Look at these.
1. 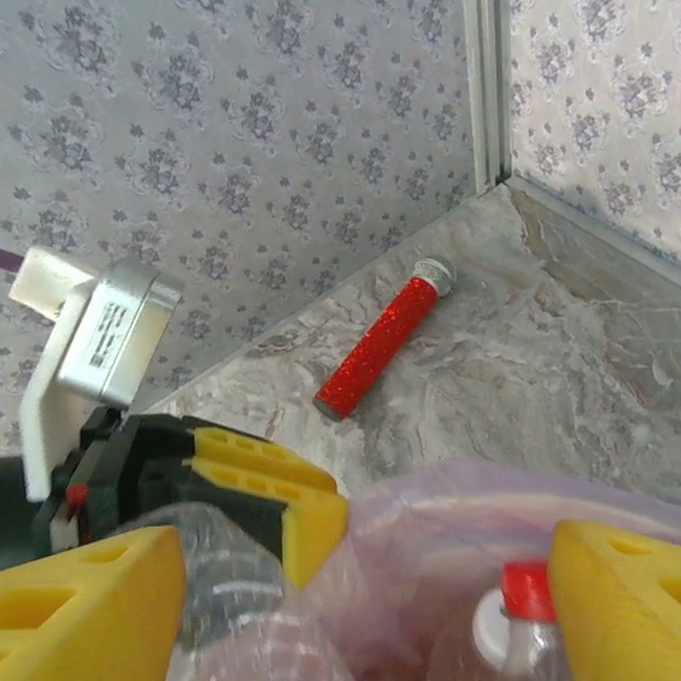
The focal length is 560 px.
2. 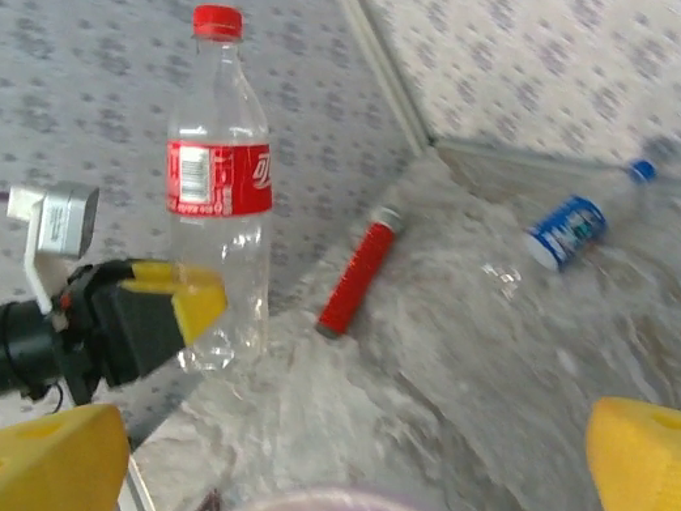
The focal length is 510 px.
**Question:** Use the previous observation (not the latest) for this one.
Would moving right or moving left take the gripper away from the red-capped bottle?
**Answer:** left

